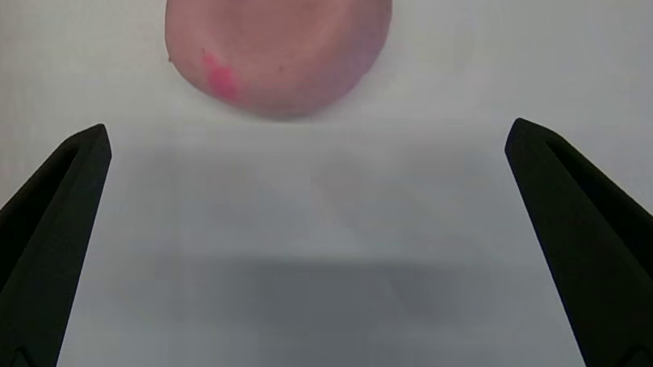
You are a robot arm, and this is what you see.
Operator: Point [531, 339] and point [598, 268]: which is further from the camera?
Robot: point [531, 339]
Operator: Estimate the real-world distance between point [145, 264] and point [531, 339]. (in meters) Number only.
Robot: 0.156
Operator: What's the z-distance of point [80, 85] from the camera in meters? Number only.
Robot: 0.191
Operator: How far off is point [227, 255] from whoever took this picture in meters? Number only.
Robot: 0.205
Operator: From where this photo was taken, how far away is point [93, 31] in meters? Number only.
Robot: 0.190
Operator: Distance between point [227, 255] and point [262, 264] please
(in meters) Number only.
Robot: 0.015
